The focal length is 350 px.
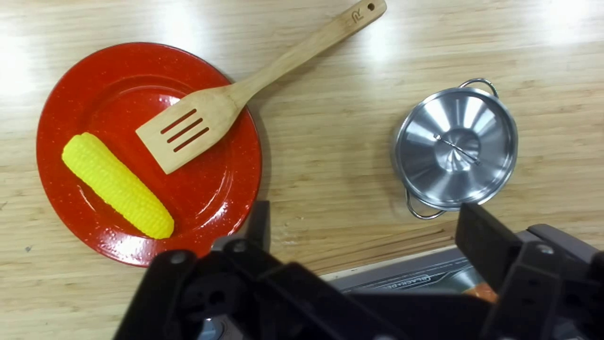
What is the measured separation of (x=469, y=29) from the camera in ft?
1.23

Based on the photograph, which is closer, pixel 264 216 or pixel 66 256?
pixel 264 216

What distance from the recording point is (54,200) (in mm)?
399

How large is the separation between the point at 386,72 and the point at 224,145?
199mm

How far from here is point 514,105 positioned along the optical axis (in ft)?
1.27

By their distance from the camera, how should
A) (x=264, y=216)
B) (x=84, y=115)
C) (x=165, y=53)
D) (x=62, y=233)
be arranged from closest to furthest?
(x=264, y=216) < (x=165, y=53) < (x=84, y=115) < (x=62, y=233)

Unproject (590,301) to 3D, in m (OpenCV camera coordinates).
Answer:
(0.093, 0.042, 0.112)

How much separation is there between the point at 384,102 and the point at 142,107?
275 mm

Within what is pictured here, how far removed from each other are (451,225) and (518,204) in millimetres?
81

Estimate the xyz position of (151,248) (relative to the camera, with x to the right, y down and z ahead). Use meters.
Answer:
(-0.179, 0.091, 0.413)

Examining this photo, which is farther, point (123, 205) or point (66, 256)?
point (66, 256)

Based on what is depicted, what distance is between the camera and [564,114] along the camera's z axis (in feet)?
1.27

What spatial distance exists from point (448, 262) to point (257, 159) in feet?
0.71

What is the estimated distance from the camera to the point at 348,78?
0.39 metres

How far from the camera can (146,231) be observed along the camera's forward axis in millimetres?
389

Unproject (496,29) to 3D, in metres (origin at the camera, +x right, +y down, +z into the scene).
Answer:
(0.209, -0.153, 0.373)

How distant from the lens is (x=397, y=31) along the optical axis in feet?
1.23

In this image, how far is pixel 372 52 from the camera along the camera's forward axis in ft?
1.25

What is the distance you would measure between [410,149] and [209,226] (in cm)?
24.3

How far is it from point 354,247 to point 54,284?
0.38 m

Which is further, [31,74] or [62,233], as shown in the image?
[62,233]

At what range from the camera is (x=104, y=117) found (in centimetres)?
39.7

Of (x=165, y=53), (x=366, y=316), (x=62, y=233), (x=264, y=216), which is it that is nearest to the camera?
(x=366, y=316)
